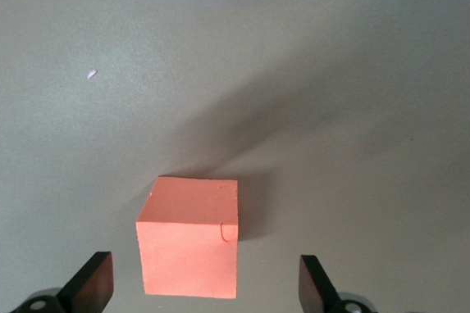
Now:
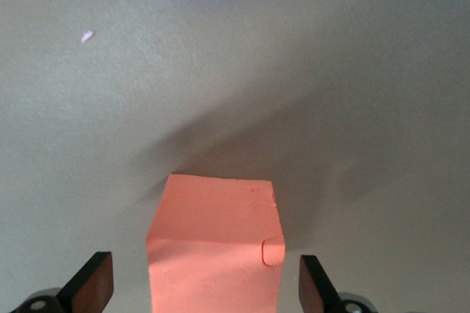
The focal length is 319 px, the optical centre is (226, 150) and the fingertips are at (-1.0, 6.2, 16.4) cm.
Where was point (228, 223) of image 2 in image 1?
[198, 211]
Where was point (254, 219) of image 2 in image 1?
[218, 207]
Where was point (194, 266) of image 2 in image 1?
[173, 243]
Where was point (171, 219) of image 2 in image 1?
[156, 208]
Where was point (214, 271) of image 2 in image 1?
[188, 246]
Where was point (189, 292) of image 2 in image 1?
[170, 263]
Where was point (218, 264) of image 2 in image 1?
[190, 240]
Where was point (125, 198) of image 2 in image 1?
[123, 197]
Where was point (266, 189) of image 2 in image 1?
[231, 186]
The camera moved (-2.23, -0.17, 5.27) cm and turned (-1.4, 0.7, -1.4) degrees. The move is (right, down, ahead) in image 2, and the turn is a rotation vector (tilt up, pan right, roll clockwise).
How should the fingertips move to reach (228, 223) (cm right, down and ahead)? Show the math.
Match in image 1: (198, 211)
Lens distortion: small
Without the rotation = (198, 211) rotated by (1.4, -0.7, 1.4) degrees = (193, 202)
Disparity in x = 193 - 228 = -35 px
Pixels from centre = 193 - 226 = -33 px
Depth = (focal length * move right - pixels from centre * move ahead) / disparity = (319 * (-2.23) - (-33) * 5.27) / (-35) = (-711.37 - (-173.91)) / (-35) = -537.46 / (-35) = 15.4 cm
Right of the camera = (x - centre x) * depth / focal length = (228 - 226) * 15.4 / 319 = 0.1 cm
Down from the camera = (y - centre y) * depth / focal length = (223 - 150) * 15.4 / 319 = 3.5 cm
Offset = (right, down, depth) - fingertips = (0.1, 3.5, 15.4) - (-1.0, 6.2, 16.4) = (1.1, -2.7, -1.0) cm
Would the fingertips close on that exact spot? no
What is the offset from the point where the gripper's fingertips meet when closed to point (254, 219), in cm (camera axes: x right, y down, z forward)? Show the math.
Match in image 1: (218, 207)
Lens distortion: small
Without the rotation = (218, 207) rotated by (1.4, -0.7, 1.4) degrees = (213, 199)
Disparity in x = 213 - 254 = -41 px
Pixels from centre = 213 - 226 = -13 px
Depth = (focal length * move right - pixels from centre * move ahead) / disparity = (319 * (-2.23) - (-13) * 5.27) / (-41) = (-711.37 - (-68.51)) / (-41) = -642.86 / (-41) = 15.7 cm
Right of the camera = (x - centre x) * depth / focal length = (254 - 226) * 15.7 / 319 = 1.4 cm
Down from the camera = (y - centre y) * depth / focal length = (219 - 150) * 15.7 / 319 = 3.4 cm
Offset = (right, down, depth) - fingertips = (1.4, 3.4, 15.7) - (-1.0, 6.2, 16.4) = (2.4, -2.8, -0.7) cm
Would the fingertips close on that exact spot? no
